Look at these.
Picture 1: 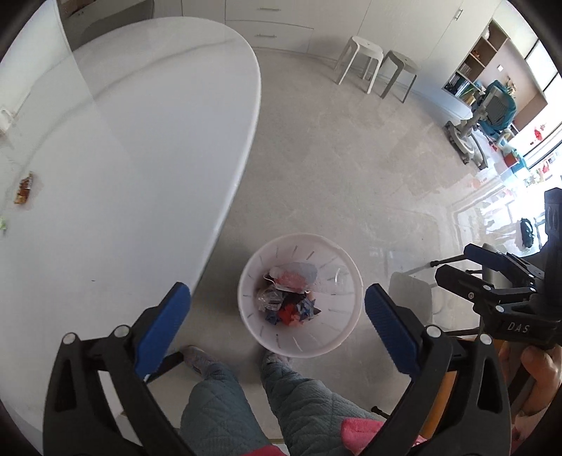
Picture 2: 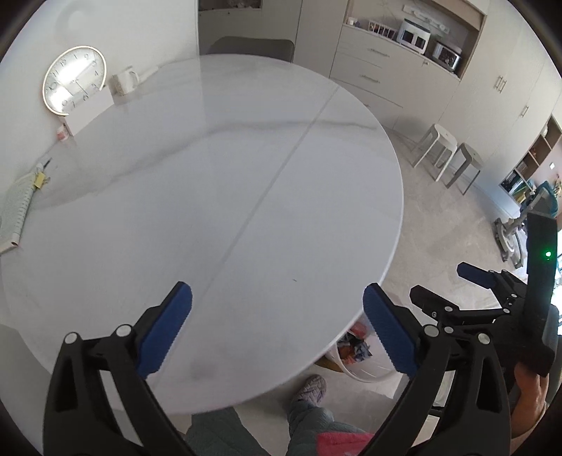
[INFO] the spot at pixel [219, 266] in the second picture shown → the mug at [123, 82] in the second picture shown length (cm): 78
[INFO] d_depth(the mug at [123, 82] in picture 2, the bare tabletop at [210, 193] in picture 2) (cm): 15
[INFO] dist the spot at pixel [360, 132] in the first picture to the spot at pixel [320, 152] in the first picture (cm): 41
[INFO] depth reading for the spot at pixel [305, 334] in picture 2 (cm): 25
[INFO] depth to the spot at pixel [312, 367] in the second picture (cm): 83
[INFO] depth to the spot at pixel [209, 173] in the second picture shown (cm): 36
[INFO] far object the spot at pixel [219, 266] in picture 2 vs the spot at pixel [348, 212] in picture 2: spot at pixel [348, 212] in picture 2
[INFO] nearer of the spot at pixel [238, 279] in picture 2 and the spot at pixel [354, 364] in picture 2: spot at pixel [238, 279] in picture 2
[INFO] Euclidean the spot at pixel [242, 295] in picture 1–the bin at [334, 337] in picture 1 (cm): 20
